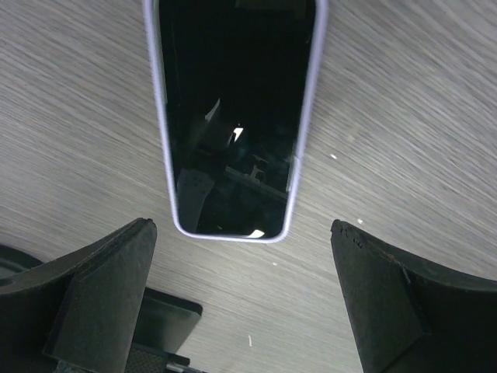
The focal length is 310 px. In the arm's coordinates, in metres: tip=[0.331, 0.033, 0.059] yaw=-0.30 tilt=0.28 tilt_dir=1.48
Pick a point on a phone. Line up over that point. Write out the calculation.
Phone: at (235, 62)
Going straight down, the gripper lands at: (246, 183)
Gap right in the picture ~ -0.004 m
Gap up in the picture ~ 0.068 m
Picture right, in the arm's axes = (cos(yaw), sin(yaw)) = (cos(-0.30), sin(-0.30)) = (0.955, -0.296)
Picture up, in the arm's axes = (-sin(yaw), cos(yaw)) = (0.296, 0.955)
Move = gap right * picture right + gap up * picture up = -0.004 * (0.955, -0.296) + 0.068 * (0.296, 0.955) = (0.016, 0.066) m
New position = tip + move = (0.331, 0.033) + (0.016, 0.066) = (0.347, 0.099) m
Distance to move = sqrt(0.016**2 + 0.066**2) = 0.068 m
Lined up before the move (within 0.02 m)? 0.068 >= 0.02, so no
